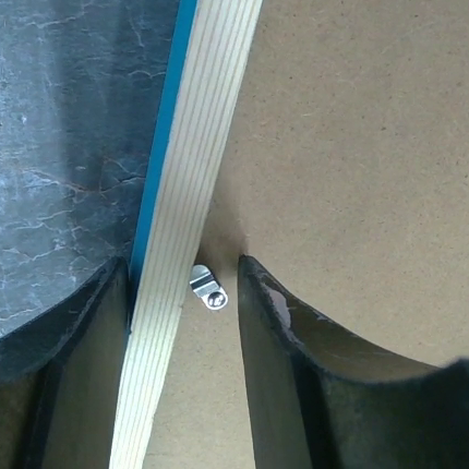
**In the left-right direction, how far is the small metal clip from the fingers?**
Taken left-right from the claw, the small metal clip is located 0.009 m right.

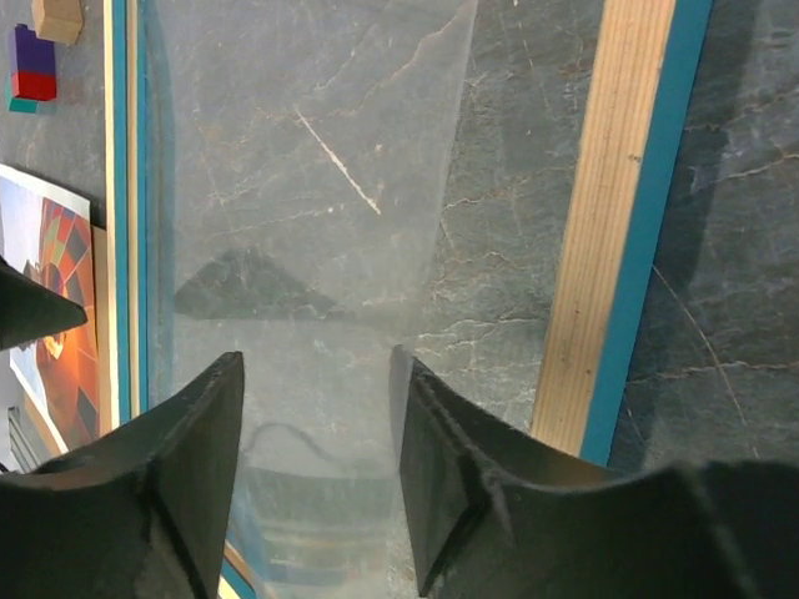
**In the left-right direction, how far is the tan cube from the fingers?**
Taken left-right from the claw, the tan cube is located 0.214 m left.

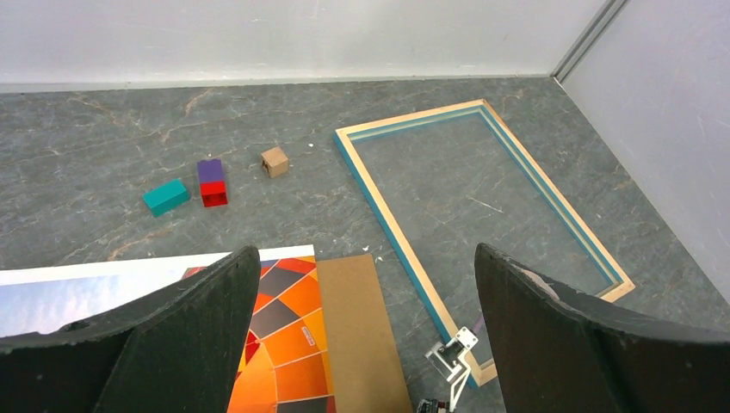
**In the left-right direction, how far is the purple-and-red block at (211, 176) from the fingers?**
Taken left-right from the claw, the purple-and-red block at (211, 176) is located 0.215 m left.

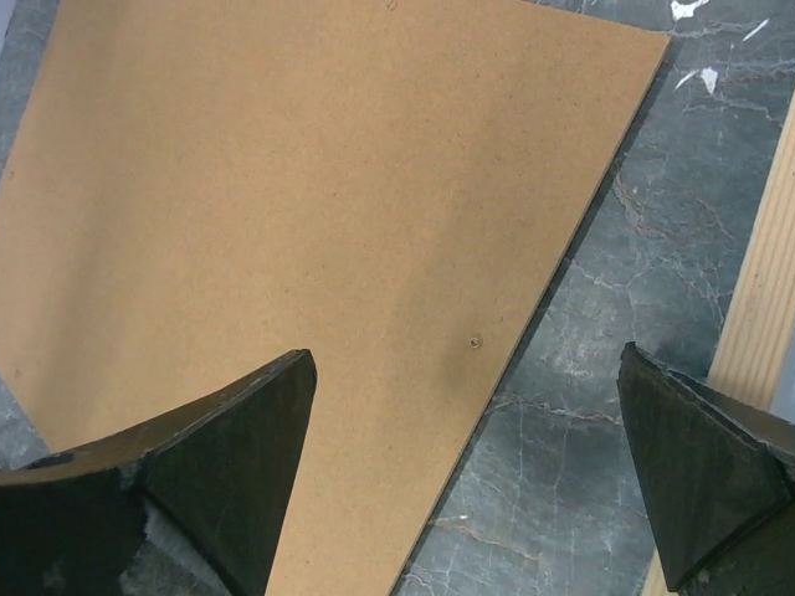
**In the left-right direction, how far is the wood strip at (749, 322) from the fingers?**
Taken left-right from the claw, the wood strip at (749, 322) is located 0.070 m right.

